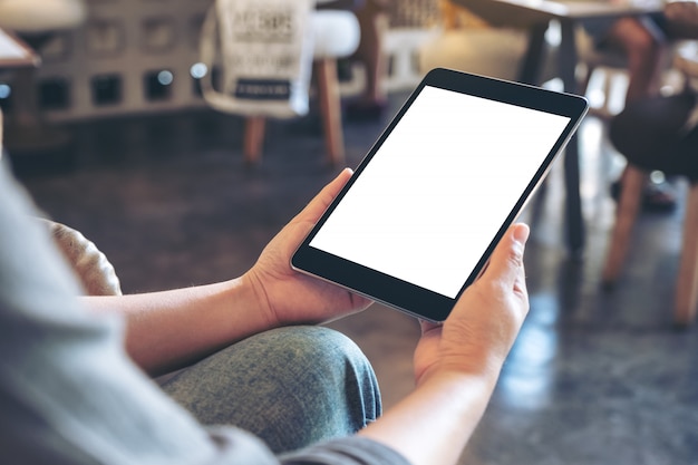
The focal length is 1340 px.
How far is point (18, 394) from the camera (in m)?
0.560
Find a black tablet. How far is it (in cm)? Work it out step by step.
Location: (438, 190)
Endpoints: (342, 286), (543, 89)
Size in pixels = sqrt((543 - 342)^2 + (286 - 89)^2) = 281 px
Physical size: about 18.5 cm
Distance from the camera = focal length * physical size / size in pixels = 1340 * 18.5 / 281 = 88.2 cm
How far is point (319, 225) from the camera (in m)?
0.895
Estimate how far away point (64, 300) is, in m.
0.566
